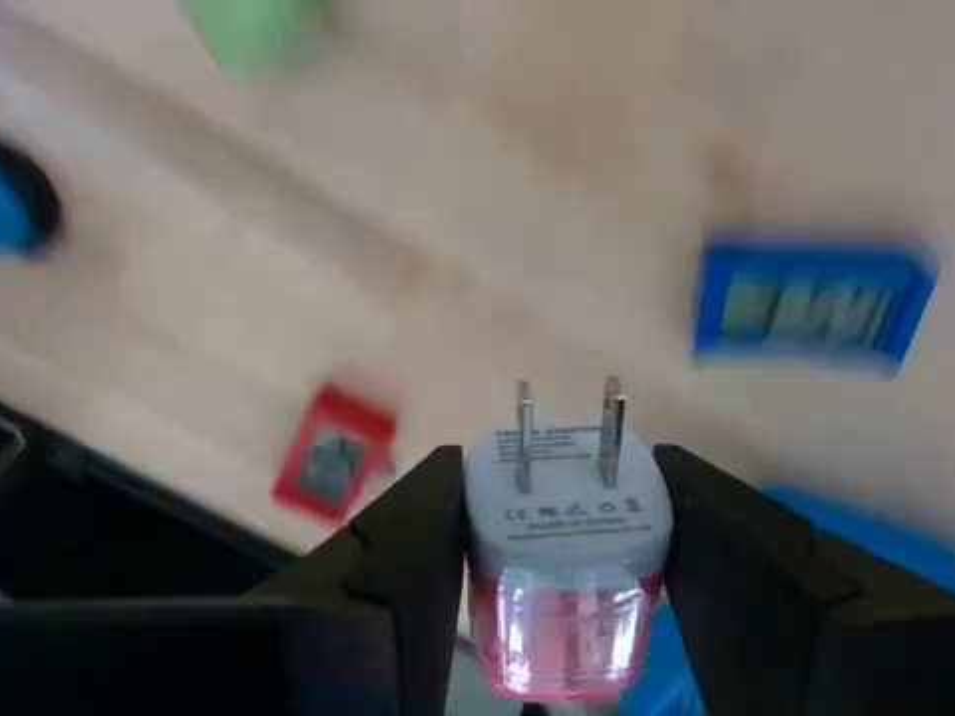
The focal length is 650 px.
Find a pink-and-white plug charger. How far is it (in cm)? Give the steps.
Location: (564, 547)
Endpoints: (473, 545), (672, 536)
Size in pixels = √((672 - 473)² + (545 - 536)²) = 199 px
Physical size ≈ 2.6 cm
Depth = focal length × physical size / size in pixels = 650 × 2.6 / 199 = 8.5 cm
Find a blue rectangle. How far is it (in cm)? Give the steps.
Location: (816, 301)
Endpoints: (698, 293), (924, 310)
Size in pixels = √((924 - 698)² + (310 - 293)²) = 227 px
Physical size ≈ 6.8 cm
Depth = focal length × physical size / size in pixels = 650 × 6.8 / 227 = 19.5 cm
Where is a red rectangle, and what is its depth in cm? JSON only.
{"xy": [333, 452], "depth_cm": 27.1}
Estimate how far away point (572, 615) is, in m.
0.09
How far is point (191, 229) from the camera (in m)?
0.23
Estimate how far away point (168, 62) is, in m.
0.20
